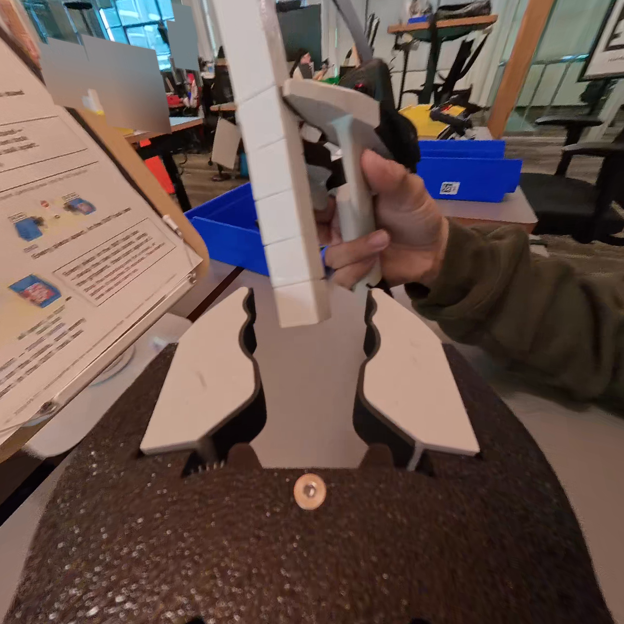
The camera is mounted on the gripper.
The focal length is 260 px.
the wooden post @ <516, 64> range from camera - 272.3 cm.
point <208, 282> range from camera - 52.4 cm.
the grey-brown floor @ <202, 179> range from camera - 342.8 cm.
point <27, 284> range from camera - 23.3 cm.
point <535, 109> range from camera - 455.8 cm.
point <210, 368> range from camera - 8.0 cm.
